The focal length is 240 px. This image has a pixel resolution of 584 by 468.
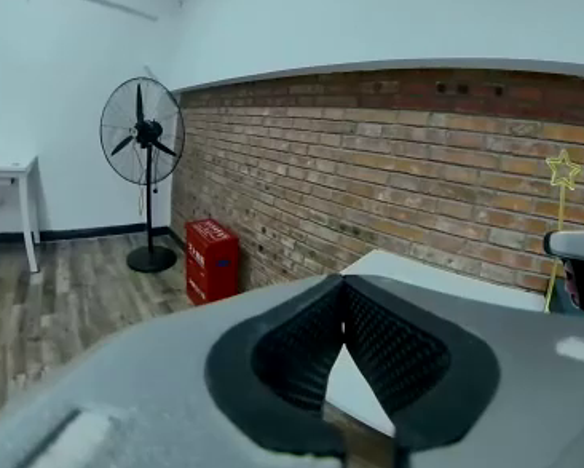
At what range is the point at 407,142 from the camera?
0.733 metres

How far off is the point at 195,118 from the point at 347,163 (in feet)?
4.934

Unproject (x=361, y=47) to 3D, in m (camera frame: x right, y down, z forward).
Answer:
(0.221, -0.623, 0.625)

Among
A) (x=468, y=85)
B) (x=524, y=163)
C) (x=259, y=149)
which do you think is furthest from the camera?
(x=259, y=149)

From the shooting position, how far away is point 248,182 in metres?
1.404

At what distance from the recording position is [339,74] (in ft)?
2.798

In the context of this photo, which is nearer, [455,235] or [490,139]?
[490,139]

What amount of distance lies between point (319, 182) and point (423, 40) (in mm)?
698

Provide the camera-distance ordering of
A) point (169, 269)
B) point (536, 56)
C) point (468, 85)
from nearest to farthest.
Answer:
point (536, 56), point (468, 85), point (169, 269)

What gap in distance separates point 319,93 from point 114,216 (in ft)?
7.503

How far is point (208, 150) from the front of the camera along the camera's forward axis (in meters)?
1.701

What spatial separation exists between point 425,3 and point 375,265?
88.5cm

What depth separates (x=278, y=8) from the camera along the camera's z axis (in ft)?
2.751

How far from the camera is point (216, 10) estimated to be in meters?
1.215

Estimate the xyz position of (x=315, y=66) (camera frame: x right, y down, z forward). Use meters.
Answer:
(0.071, -0.638, 0.774)

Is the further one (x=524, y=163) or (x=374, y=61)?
(x=374, y=61)

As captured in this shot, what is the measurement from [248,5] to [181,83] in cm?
91.2

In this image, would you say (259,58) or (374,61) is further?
(259,58)

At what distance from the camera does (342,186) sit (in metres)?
0.963

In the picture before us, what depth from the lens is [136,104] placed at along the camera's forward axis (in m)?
1.457

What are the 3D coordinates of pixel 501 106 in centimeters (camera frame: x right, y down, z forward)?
(63.6, -35.2, 48.8)

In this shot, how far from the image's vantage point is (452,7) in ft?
1.284

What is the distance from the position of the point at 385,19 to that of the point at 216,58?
3.751 feet
